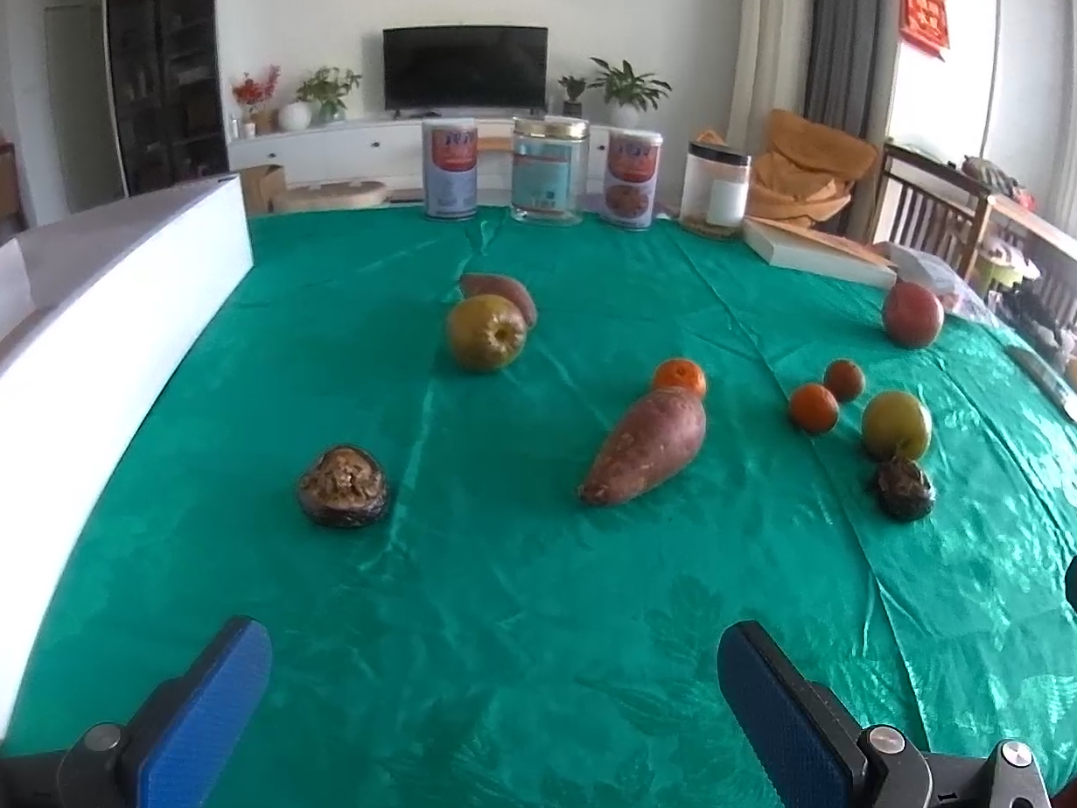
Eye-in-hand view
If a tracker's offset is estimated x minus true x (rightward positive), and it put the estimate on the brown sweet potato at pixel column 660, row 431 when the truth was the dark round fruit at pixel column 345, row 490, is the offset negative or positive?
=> Positive.
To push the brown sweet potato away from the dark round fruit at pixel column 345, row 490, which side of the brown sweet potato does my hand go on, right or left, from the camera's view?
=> Left.
